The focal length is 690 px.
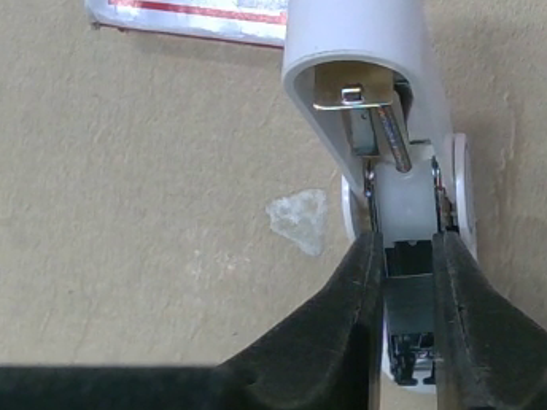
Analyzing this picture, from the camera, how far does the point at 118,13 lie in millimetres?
168

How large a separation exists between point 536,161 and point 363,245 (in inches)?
2.20

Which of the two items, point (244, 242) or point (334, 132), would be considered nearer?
point (334, 132)

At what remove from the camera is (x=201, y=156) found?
0.187m

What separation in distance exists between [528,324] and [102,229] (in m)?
0.137

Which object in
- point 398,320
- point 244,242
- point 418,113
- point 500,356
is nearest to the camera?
point 500,356

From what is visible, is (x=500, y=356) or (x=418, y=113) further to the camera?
(x=418, y=113)

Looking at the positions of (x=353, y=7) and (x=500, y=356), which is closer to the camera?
(x=500, y=356)

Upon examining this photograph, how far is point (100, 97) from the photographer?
0.631ft

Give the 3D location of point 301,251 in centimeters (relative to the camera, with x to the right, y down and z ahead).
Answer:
(0.8, 1.2, 18.4)

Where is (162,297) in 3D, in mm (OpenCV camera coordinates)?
(-29, 25, 199)

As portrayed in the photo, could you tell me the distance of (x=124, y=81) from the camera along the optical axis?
18.9 centimetres

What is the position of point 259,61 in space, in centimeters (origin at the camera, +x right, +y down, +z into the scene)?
(-0.3, -3.6, 17.6)

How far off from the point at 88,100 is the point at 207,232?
0.047m

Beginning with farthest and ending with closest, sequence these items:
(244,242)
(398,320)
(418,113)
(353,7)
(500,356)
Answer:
(244,242)
(398,320)
(418,113)
(353,7)
(500,356)

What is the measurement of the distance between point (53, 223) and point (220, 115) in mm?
58

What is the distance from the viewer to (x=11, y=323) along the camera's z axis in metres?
0.217

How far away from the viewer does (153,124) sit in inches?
7.45

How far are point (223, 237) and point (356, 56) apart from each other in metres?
0.099

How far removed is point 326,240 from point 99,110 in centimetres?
6.9

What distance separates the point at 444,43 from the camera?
160mm

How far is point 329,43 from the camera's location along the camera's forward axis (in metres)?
0.099

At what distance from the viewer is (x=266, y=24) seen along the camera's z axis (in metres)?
0.157
